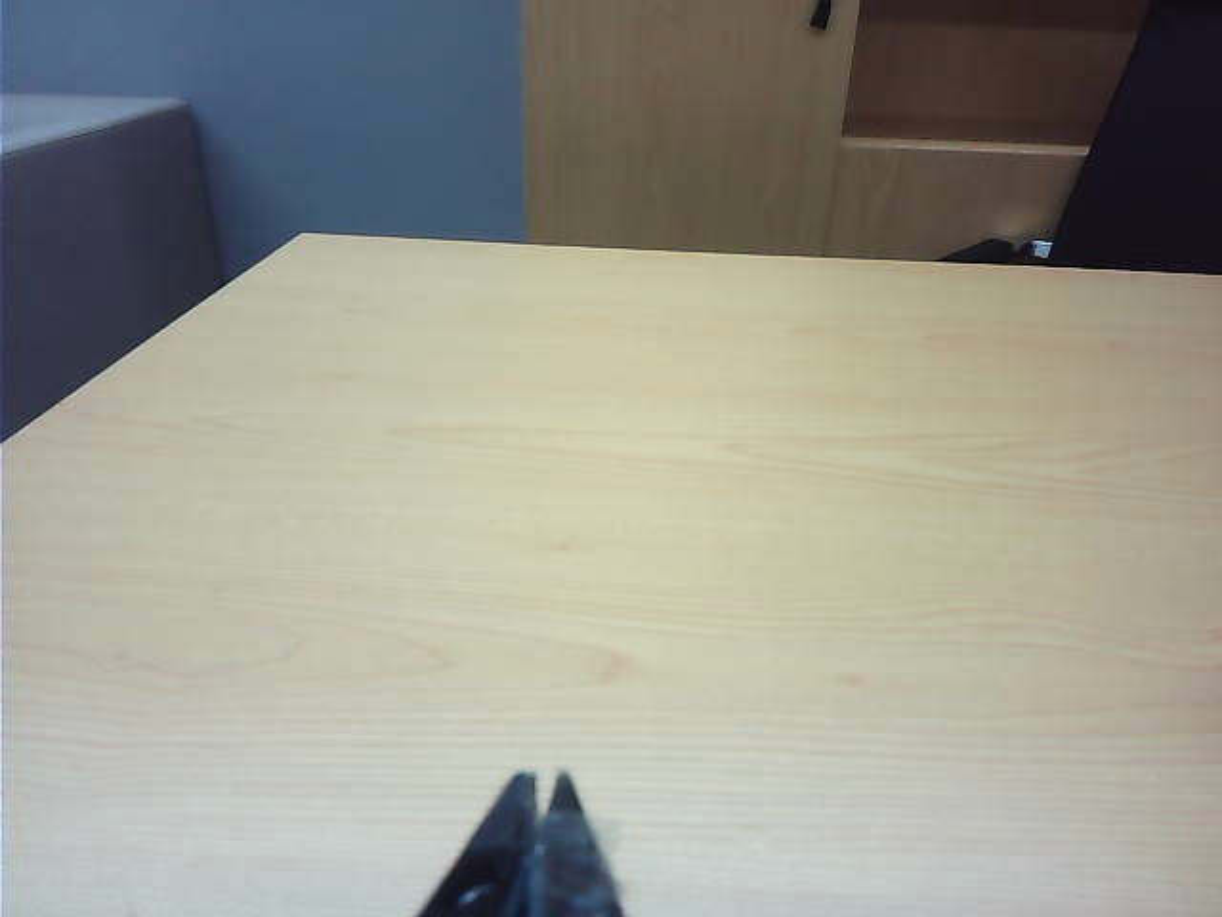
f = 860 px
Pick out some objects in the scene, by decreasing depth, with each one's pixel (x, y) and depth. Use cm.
- wooden cabinet: [898, 128], 171.3 cm
- black chair: [1146, 193], 136.5 cm

